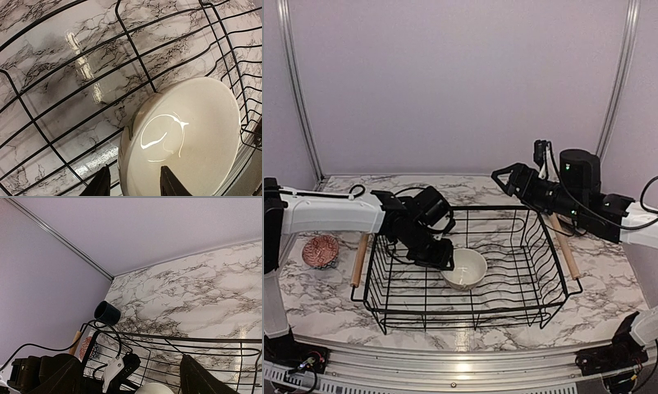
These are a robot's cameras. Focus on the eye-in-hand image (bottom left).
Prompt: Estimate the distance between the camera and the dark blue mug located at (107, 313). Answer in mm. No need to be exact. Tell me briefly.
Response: Roughly 575 mm from the viewpoint.

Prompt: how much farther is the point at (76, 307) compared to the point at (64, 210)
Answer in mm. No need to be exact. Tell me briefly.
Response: by 240 mm

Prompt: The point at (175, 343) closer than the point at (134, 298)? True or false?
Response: true

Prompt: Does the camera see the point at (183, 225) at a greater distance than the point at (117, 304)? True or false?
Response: false

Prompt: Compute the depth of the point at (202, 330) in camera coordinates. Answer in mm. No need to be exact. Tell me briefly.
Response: I'd say 332 mm.

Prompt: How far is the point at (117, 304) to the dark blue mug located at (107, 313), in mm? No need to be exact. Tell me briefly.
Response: roughly 127 mm

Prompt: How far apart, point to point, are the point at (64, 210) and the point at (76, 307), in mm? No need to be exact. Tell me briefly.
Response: It's about 537 mm.

